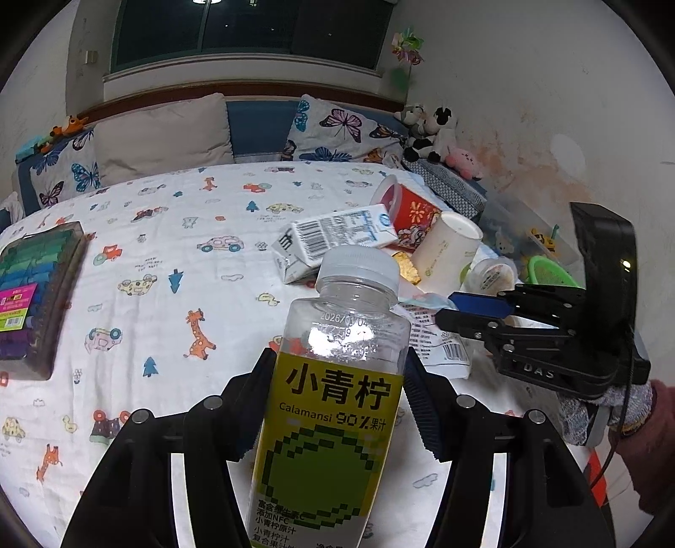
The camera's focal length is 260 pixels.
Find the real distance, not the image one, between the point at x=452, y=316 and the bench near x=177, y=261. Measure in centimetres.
26.9
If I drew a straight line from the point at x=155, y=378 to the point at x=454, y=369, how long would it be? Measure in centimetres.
23.0
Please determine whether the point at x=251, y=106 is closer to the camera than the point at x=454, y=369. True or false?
False.
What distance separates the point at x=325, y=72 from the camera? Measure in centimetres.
139.4
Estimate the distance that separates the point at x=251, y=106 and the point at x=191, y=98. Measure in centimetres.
41.4
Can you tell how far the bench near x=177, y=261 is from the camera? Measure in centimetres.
24.2
